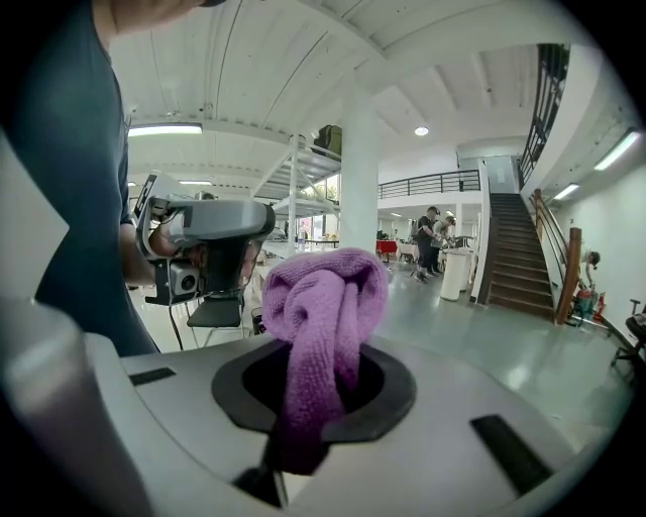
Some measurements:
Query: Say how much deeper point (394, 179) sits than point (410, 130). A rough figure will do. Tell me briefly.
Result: How much farther point (394, 179) is than point (410, 130) from the camera: 6 feet.
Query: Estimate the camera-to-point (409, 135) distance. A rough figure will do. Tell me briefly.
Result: Seen from the camera, point (409, 135) lies at a depth of 18 feet.
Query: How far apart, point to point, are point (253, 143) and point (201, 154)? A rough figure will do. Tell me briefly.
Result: Going straight from point (253, 143) to point (201, 154) covers 4 feet.
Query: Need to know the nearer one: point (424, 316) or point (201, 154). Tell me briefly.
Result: Between point (424, 316) and point (201, 154), the one that comes first in depth is point (424, 316).
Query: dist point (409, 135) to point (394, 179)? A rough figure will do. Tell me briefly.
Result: The segment joining point (409, 135) and point (394, 179) has a length of 7 feet.
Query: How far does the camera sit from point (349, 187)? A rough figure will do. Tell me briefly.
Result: Along the camera's viewing axis, point (349, 187) is 4 feet out.
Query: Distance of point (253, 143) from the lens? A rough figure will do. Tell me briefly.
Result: The camera sees point (253, 143) at a depth of 8 feet.
